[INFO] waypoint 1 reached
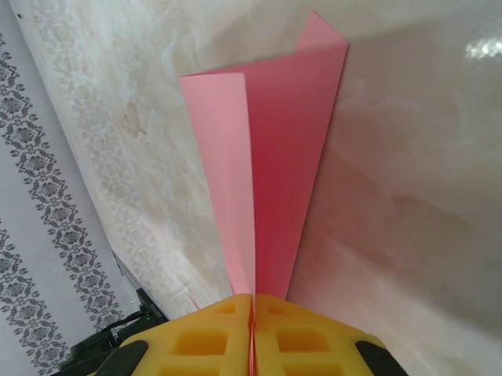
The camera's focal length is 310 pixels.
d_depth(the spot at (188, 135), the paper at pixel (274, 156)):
0.067 m.
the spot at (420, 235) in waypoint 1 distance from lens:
0.081 m.
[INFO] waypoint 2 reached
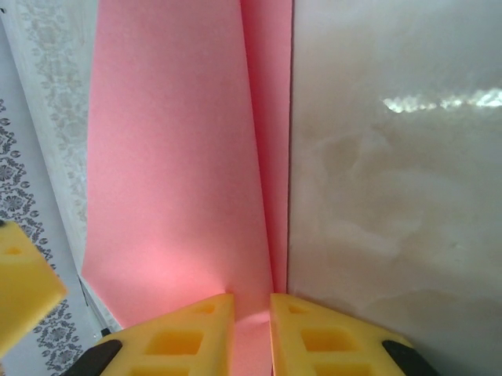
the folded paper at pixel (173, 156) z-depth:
0.089 m.
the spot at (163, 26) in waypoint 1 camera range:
0.148 m.
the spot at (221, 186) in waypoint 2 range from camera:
0.086 m.
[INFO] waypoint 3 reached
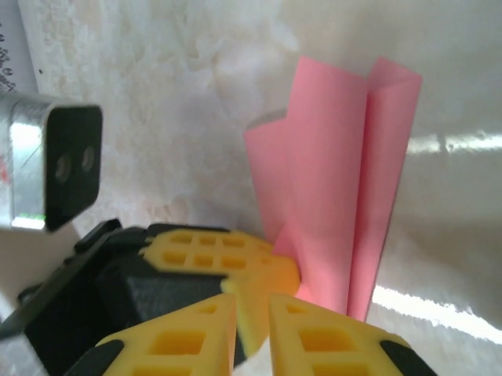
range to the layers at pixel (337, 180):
0.102 m.
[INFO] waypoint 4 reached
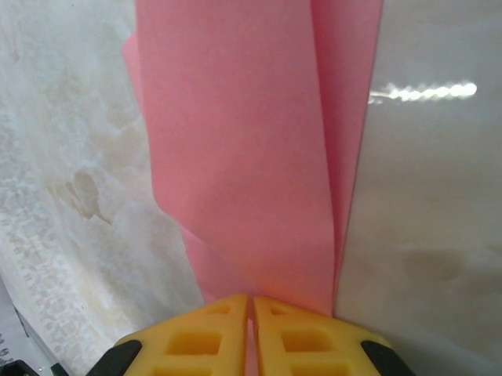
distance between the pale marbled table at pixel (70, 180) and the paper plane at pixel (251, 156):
0.126 m.
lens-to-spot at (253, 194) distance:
0.079 m.
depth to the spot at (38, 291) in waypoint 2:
0.084 m.
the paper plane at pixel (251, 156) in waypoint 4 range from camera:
0.075 m.
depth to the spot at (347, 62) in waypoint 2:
0.061 m.
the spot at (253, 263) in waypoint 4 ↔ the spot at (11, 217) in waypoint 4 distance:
0.312 m.
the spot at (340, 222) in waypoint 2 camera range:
0.072 m.
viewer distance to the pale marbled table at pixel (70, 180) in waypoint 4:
0.159 m.
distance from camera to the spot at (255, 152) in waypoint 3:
0.147 m.
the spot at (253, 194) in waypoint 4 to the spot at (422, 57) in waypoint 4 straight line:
0.046 m.
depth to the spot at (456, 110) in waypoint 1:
0.065 m.
